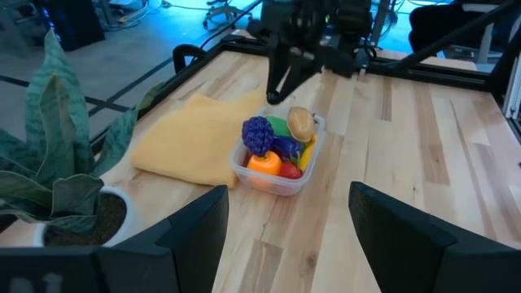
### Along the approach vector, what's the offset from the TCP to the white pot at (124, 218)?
147 millimetres

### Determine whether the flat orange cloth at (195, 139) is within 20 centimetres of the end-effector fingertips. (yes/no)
no

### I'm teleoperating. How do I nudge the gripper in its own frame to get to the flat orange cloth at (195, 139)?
left: 128 millimetres, down: 84 millimetres, forward: 338 millimetres

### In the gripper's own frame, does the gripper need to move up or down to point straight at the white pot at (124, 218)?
down

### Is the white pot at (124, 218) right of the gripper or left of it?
left

